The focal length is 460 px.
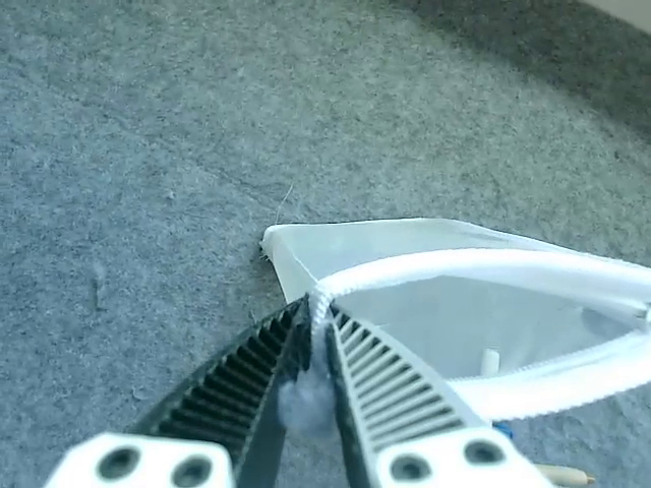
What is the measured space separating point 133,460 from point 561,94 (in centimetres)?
45.1

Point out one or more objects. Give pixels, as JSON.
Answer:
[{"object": "white pouch", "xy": [448, 316]}]

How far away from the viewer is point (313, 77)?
388mm

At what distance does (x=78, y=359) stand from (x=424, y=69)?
35.2 centimetres

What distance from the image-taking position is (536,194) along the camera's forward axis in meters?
0.38

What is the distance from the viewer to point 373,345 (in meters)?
0.11

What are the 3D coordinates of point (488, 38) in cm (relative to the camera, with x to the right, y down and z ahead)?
(14.9, -19.2, 42.5)

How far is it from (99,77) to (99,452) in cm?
36.6

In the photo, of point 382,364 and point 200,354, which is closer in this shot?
point 382,364

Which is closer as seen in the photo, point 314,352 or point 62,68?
point 314,352

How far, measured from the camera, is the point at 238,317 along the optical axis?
315mm

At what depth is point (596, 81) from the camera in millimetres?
423

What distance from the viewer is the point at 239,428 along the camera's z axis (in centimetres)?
8.5

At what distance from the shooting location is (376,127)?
37.9 centimetres

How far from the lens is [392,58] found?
0.40 meters

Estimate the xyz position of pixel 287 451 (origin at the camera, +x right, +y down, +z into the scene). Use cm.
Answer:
(-2.5, 12.8, 28.7)

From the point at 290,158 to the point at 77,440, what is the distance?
23.8 cm

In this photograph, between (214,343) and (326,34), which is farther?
(326,34)
